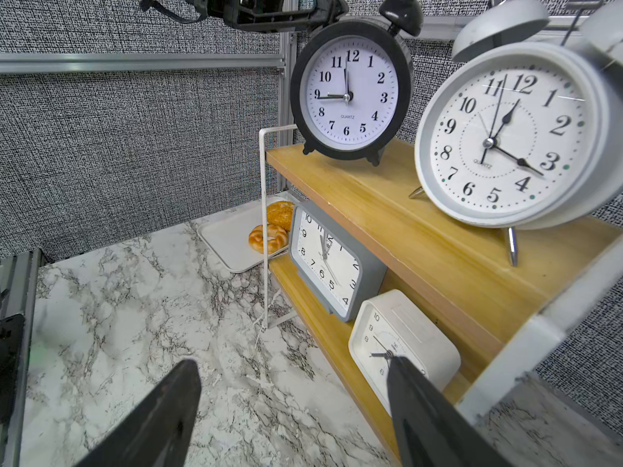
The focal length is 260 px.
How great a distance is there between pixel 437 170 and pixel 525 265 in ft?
0.280

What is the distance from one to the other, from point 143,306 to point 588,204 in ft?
2.145

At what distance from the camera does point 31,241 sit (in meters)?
0.612

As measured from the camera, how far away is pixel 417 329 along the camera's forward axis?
0.819 feet

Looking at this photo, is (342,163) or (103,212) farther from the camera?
(103,212)

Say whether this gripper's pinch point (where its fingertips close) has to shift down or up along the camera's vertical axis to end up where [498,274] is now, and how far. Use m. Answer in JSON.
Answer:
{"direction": "up", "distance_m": 0.024}

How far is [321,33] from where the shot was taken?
8.47 inches

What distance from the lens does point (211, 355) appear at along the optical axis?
0.467m

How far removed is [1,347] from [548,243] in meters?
0.741

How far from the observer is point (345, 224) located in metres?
0.225

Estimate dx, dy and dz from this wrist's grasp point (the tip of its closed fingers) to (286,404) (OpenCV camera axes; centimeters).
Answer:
(-3.6, 20.4, 32.3)

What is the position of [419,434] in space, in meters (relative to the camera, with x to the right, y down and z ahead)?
(0.031, 0.054, 0.079)

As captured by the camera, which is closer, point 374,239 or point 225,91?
point 374,239

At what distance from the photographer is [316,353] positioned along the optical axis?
0.490 metres

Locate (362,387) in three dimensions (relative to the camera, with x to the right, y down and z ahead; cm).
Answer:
(5.4, 15.6, 29.5)

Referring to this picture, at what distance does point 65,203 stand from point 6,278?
0.631 ft

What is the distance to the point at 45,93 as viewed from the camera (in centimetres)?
50.4

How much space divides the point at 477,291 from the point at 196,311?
51.6 cm

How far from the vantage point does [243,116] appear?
802 mm

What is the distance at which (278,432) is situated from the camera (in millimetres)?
389

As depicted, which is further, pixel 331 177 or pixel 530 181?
pixel 331 177

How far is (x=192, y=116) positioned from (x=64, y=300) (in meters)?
0.516

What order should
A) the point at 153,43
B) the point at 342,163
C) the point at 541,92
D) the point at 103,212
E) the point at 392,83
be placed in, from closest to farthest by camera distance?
the point at 541,92, the point at 392,83, the point at 342,163, the point at 153,43, the point at 103,212

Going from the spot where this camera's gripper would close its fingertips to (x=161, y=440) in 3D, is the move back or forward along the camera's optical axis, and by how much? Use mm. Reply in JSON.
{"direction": "back", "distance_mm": 26}

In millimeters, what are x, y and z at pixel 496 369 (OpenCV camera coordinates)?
(93, 64, 141)

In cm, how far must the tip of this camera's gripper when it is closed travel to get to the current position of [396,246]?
12.7

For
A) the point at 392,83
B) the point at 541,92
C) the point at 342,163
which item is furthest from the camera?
the point at 342,163
